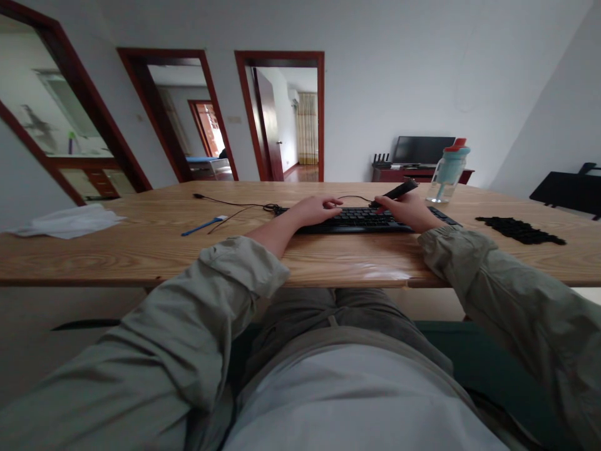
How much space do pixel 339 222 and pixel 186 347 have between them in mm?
341

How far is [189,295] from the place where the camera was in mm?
219

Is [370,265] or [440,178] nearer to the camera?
[370,265]

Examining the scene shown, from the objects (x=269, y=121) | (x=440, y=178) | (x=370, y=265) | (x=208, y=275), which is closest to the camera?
(x=208, y=275)

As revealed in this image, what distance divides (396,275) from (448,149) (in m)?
0.532

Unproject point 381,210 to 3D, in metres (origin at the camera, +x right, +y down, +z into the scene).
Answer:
(0.169, -0.041, 0.379)

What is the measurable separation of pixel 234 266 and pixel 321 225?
231mm

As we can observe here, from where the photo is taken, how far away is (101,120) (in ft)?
6.595

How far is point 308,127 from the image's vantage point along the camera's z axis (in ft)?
17.362

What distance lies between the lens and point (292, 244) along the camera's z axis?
37.7 cm

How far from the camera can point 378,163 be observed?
237.8 cm

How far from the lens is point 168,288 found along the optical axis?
0.733 feet

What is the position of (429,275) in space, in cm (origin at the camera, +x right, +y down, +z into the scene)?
(19.9, 10.2, 27.4)

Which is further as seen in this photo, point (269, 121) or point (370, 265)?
point (269, 121)

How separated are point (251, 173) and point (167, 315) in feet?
9.578

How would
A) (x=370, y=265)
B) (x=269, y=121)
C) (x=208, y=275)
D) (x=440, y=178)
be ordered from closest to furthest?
(x=208, y=275) → (x=370, y=265) → (x=440, y=178) → (x=269, y=121)

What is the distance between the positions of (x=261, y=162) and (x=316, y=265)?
283.0 cm

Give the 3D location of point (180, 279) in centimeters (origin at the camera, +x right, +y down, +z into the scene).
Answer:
(-12.8, 7.7, 23.3)

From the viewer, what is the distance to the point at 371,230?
40.6cm

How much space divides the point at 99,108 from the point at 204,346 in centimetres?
287.0

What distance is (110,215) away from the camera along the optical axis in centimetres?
57.6

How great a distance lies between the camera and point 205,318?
0.699 feet
